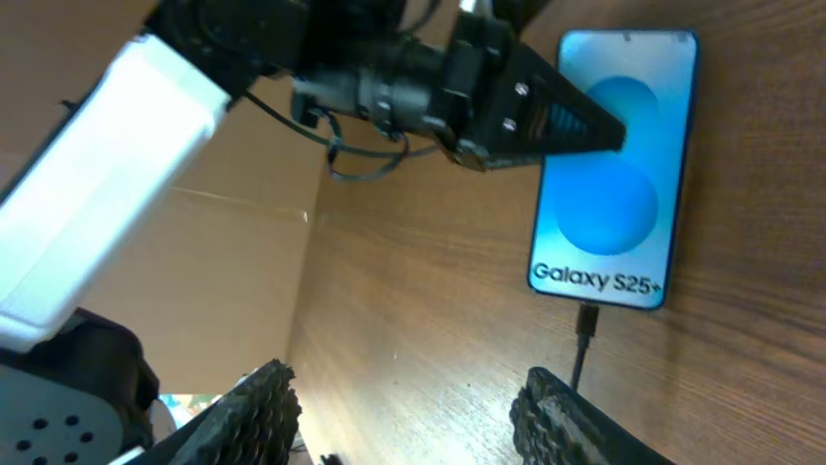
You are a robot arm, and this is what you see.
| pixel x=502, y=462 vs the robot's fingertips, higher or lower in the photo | Lower. |
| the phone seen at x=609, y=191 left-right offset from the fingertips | Right 11 cm. |
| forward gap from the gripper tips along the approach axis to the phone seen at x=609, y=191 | 16 cm. |
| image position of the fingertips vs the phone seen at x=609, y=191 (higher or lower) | Lower. |
